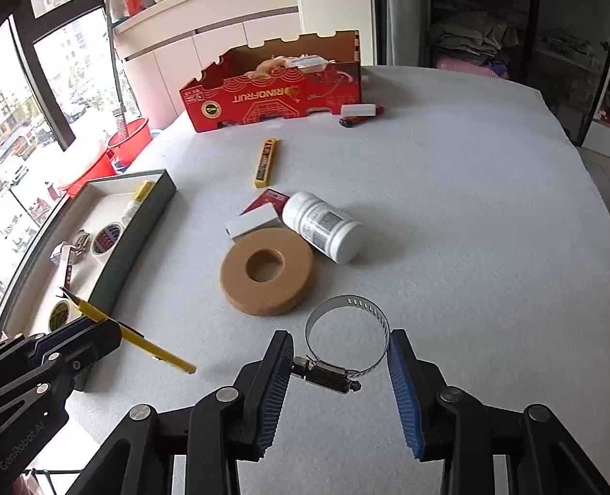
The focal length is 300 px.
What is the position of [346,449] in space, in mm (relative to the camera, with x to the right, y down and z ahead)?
(25, 136, 166)

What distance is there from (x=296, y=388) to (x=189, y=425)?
145mm

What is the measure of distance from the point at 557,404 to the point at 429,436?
0.632 feet

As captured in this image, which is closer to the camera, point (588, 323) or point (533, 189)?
point (588, 323)

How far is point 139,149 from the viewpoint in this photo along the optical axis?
1.403m

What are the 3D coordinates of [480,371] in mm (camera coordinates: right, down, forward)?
(127, 91, 178)

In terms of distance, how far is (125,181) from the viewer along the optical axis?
38.3 cm

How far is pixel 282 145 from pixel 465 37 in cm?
94.4

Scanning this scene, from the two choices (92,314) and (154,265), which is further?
(154,265)

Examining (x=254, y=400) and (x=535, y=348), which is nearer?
(x=254, y=400)

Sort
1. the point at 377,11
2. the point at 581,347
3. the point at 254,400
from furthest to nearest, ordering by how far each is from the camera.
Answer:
the point at 377,11 > the point at 581,347 > the point at 254,400

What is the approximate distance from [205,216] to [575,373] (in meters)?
0.404

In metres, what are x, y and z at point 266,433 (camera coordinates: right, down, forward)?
(-0.012, 0.050, 0.070)

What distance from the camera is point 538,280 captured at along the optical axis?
0.684ft

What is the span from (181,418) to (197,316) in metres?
0.193

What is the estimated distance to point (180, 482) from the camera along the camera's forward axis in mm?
162

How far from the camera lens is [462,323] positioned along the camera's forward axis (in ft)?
0.671

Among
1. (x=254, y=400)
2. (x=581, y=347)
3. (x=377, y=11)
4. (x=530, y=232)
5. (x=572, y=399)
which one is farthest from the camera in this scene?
(x=377, y=11)

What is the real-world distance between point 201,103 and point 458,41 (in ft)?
3.119

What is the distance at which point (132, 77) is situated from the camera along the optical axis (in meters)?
1.331

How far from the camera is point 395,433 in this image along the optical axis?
0.547 ft

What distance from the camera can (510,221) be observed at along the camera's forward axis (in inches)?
9.99

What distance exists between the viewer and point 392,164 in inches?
13.13
